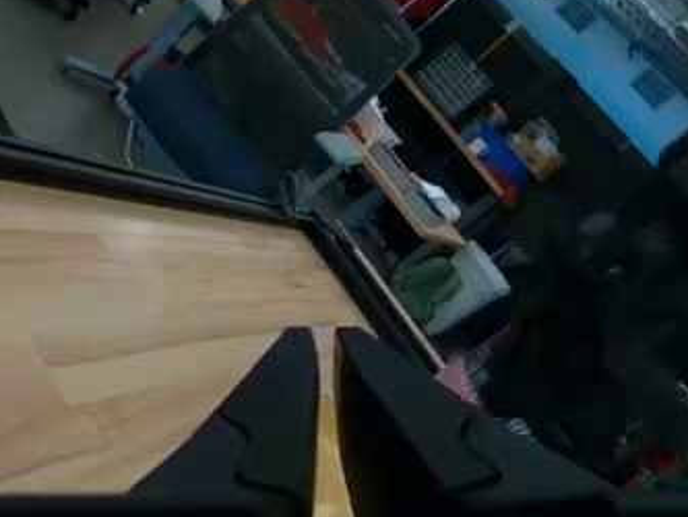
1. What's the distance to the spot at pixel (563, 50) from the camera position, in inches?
Looks like 155.7 inches.
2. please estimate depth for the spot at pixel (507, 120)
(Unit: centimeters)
379.9 centimeters or so.
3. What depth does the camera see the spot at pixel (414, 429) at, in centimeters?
Somewhere near 7.3 centimeters.
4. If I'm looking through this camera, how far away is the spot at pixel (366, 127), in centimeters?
Somewhere near 223.6 centimeters.
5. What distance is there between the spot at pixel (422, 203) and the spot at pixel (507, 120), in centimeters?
Around 184.0 centimeters.
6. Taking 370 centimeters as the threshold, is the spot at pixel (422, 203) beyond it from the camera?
No.
